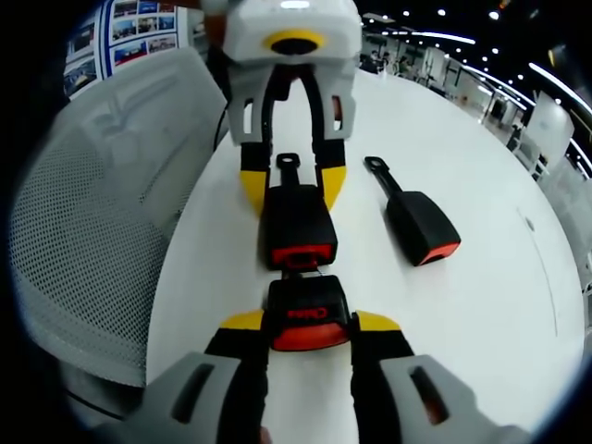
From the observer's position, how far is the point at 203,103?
24.3 cm

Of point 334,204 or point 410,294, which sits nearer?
point 410,294

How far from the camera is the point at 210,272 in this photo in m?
0.139

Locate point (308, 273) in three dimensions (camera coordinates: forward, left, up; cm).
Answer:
(13.6, -0.4, -3.3)

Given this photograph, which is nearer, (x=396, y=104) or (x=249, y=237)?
(x=249, y=237)

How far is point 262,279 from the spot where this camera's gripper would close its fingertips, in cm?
4.3

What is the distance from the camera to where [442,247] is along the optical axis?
0.128 metres

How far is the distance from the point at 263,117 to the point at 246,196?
0.087 meters

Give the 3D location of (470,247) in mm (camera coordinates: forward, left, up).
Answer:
(160, -190, -23)

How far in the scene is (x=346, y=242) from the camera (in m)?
0.161

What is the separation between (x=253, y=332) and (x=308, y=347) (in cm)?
3.9

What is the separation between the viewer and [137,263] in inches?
5.28

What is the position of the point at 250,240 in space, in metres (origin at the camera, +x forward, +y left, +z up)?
(0.159, 0.043, -0.011)

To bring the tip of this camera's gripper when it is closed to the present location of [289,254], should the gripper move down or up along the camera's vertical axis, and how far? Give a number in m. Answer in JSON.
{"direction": "up", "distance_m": 0.043}

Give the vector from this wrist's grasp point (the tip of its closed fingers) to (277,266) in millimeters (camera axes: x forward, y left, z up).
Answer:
(11, 21, 33)

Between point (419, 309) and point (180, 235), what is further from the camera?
point (180, 235)

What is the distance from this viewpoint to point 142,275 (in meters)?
0.137

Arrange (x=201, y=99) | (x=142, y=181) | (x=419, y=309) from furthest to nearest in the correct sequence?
(x=201, y=99), (x=142, y=181), (x=419, y=309)

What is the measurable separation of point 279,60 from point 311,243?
0.124 metres

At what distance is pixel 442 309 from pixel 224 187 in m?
0.243

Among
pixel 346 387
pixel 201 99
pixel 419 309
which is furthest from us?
pixel 201 99

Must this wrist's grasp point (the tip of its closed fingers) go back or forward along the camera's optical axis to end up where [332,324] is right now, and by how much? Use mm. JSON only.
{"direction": "back", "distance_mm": 24}

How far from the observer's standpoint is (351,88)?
11.4 cm

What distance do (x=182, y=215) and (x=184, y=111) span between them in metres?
0.167

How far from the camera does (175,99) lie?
0.615 feet

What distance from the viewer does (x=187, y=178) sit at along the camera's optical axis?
0.722ft

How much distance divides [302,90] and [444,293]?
0.567 metres
